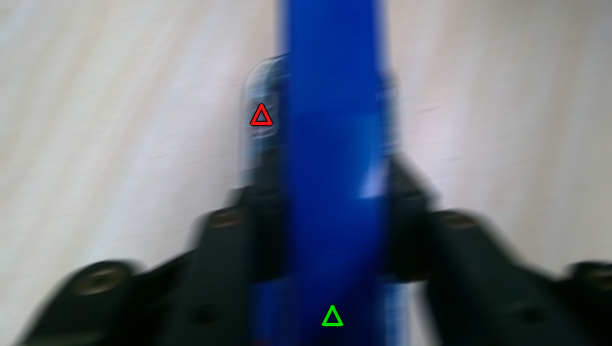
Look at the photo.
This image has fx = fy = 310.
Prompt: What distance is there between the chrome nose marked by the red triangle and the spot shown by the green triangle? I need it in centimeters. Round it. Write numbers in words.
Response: six centimetres

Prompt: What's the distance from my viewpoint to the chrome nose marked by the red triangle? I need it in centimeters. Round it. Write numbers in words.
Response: ten centimetres

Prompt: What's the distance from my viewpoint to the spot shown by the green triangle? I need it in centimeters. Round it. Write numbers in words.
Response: seven centimetres

